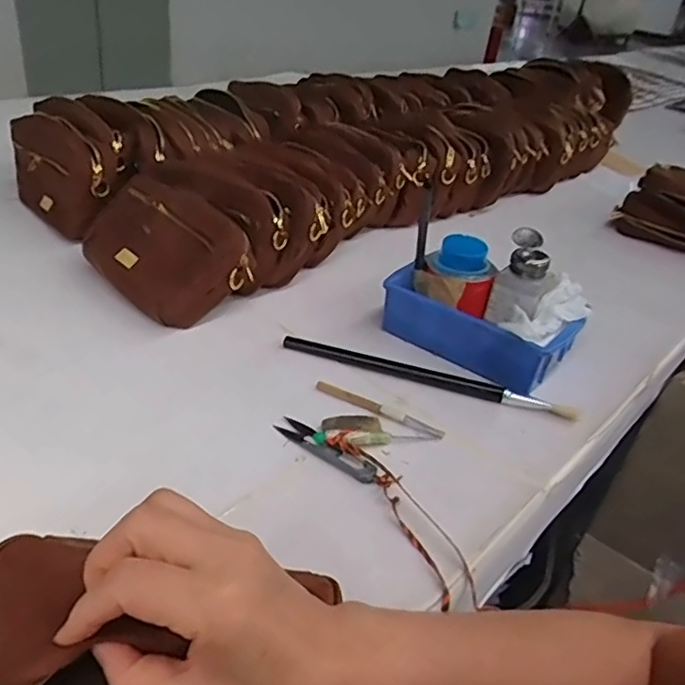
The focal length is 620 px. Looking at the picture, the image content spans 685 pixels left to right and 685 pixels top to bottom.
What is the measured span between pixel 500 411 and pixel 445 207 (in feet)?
1.689

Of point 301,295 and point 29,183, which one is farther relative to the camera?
point 29,183

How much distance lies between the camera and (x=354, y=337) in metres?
0.718

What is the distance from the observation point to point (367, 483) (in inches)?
19.86

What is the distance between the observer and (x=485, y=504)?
50.7 cm

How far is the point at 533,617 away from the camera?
0.360m

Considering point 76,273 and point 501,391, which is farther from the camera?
point 76,273

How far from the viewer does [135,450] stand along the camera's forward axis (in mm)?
508

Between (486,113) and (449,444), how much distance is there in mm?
773

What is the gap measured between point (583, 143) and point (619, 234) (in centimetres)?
27.0

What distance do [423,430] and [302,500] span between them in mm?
141

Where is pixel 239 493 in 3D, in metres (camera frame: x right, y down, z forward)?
(-0.080, 0.118, 0.485)

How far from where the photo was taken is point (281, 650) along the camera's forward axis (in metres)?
0.250

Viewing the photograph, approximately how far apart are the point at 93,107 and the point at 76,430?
539 mm

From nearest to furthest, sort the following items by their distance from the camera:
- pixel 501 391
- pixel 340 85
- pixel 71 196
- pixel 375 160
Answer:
pixel 501 391
pixel 71 196
pixel 375 160
pixel 340 85

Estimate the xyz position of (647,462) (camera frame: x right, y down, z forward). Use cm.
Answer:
(40.3, 15.8, 82.3)

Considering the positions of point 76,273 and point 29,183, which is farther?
point 29,183

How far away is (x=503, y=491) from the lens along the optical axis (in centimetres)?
52.2

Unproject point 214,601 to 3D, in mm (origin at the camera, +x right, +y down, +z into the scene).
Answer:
(-49, 100, 240)

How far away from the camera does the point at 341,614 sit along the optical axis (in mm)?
295

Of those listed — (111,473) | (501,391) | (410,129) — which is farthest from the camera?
(410,129)

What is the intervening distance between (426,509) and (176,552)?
26.1 centimetres

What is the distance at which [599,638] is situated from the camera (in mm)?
352
